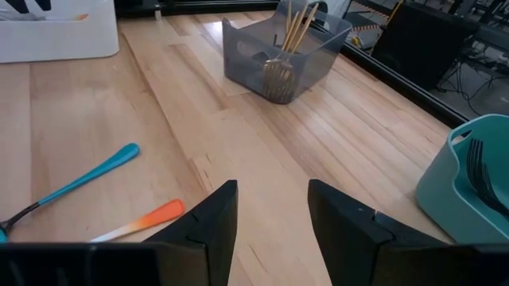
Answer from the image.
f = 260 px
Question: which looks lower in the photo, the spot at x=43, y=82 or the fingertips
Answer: The fingertips.

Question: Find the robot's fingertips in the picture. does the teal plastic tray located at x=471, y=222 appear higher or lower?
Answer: Lower.

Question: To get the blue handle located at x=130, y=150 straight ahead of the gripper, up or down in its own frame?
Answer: Down.

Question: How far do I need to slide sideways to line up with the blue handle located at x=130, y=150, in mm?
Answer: 139 millimeters to the left.

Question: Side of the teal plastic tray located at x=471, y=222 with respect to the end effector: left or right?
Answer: Right.

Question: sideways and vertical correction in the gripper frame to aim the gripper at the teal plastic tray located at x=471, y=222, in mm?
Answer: 180 millimeters to the right and 86 millimeters down.

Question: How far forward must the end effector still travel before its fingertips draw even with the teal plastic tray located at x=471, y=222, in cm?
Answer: About 8.9 centimeters.

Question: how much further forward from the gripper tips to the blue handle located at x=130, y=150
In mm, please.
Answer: About 153 millimeters.

